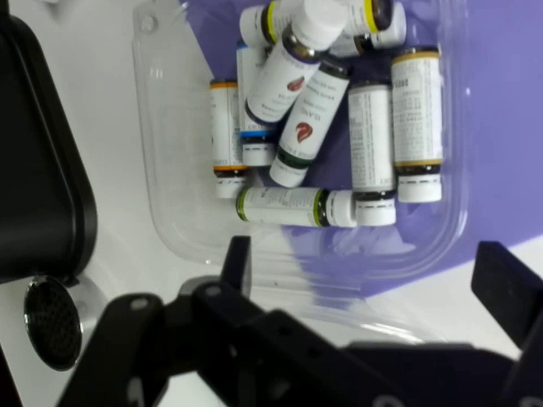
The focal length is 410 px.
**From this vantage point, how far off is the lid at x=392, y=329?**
25.1cm

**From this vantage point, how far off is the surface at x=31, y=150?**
36.9cm

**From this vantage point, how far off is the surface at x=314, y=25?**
17.8cm

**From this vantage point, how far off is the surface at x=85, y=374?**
8.6cm

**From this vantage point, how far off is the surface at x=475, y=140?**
21.4cm

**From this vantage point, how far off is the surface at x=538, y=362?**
8.0cm

